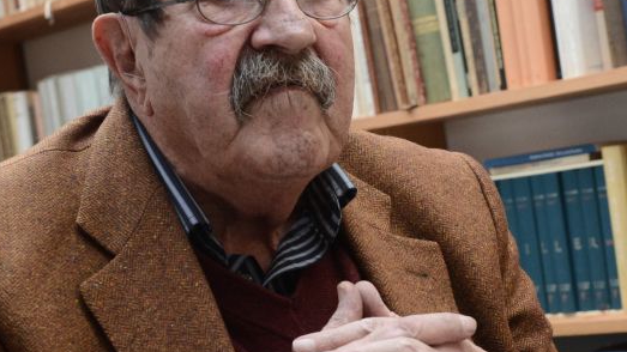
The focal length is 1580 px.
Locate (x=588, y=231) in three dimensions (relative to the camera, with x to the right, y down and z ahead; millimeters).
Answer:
(507, 102, 2887)

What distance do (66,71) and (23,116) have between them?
10.6 inches

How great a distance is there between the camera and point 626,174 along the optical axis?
2.82 metres

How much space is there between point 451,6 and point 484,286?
1431mm

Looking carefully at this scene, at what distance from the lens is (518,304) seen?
1.76 m

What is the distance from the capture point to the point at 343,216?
1.71 m

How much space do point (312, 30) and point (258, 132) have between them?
14cm

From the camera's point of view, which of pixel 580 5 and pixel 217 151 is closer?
pixel 217 151

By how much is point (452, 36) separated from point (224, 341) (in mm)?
1668

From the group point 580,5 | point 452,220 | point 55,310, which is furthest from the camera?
point 580,5

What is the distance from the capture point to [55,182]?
5.28 feet

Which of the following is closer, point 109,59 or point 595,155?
point 109,59

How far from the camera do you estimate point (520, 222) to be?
3.02 meters

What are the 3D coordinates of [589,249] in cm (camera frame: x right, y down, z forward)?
(51, 14, 289)

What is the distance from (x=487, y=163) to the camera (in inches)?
126

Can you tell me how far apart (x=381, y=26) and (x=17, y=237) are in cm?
176

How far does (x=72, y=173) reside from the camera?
1635mm

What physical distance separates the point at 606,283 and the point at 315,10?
4.32ft

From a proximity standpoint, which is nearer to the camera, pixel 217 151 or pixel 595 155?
pixel 217 151

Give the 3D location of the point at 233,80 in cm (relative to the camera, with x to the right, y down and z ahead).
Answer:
(-8, -10, 167)

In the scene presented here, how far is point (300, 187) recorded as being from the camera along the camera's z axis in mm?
1672

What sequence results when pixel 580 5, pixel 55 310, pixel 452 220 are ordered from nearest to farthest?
pixel 55 310 < pixel 452 220 < pixel 580 5

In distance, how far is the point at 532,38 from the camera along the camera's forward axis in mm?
2895
